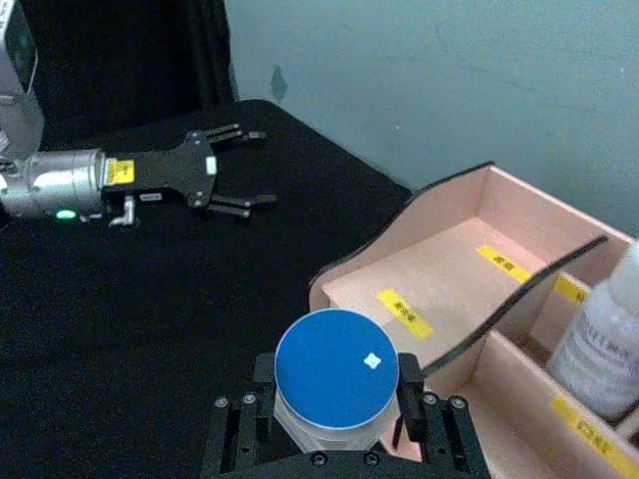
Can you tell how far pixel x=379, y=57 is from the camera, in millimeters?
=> Depth: 530 millimeters.
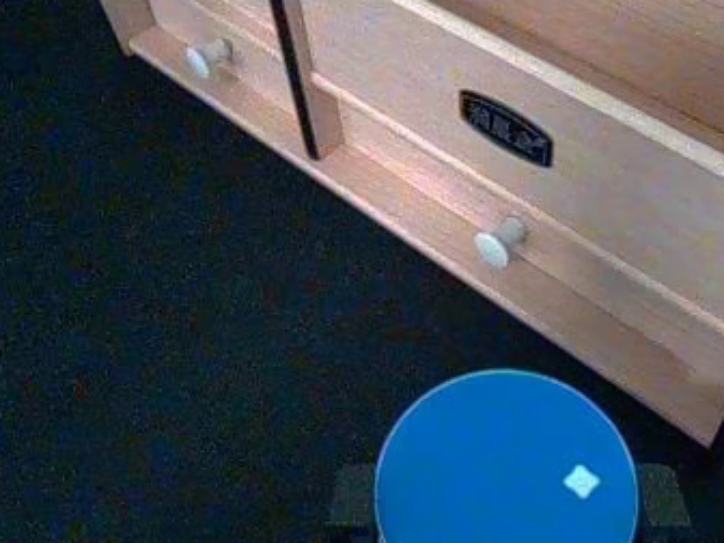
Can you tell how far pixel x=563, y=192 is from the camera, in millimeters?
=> Depth: 213 millimeters.
